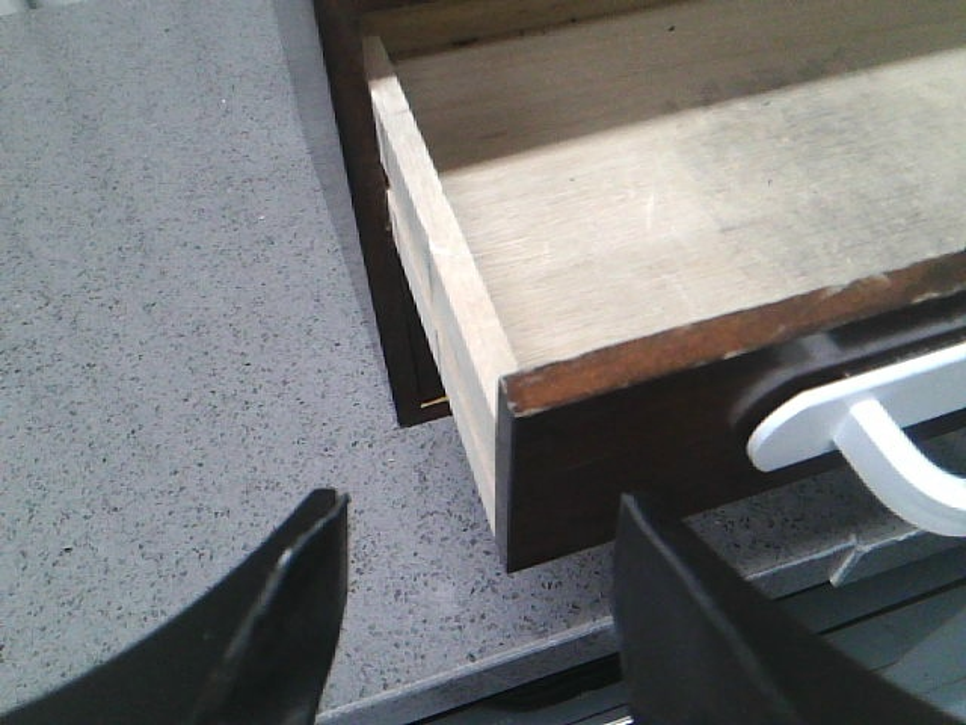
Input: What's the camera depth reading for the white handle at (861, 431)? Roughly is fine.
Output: 16 centimeters
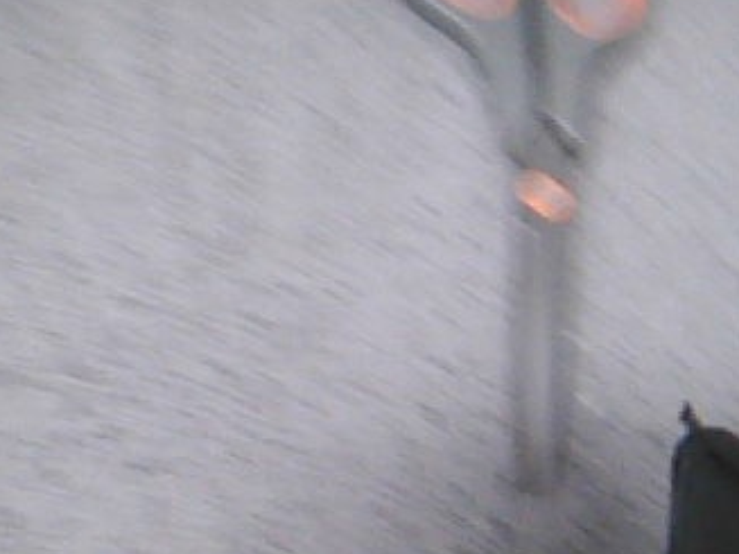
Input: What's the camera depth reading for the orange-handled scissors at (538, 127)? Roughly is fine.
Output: 31 centimeters
